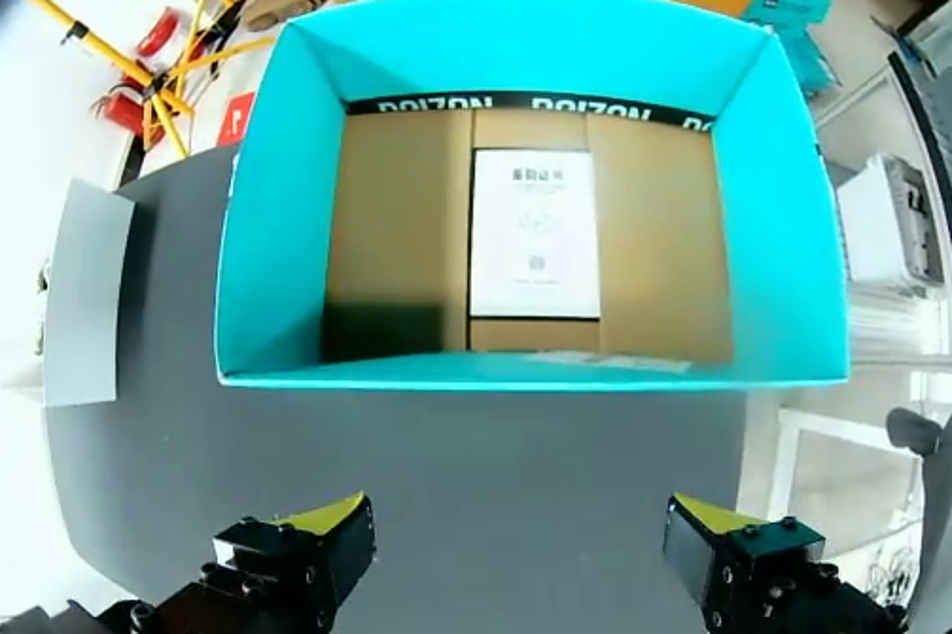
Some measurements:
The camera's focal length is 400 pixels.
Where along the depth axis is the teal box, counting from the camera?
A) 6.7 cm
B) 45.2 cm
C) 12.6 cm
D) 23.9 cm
D)

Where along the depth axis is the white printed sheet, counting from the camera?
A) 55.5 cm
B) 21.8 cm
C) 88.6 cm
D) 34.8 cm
D)

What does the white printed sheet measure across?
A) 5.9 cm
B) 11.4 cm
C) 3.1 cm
B)

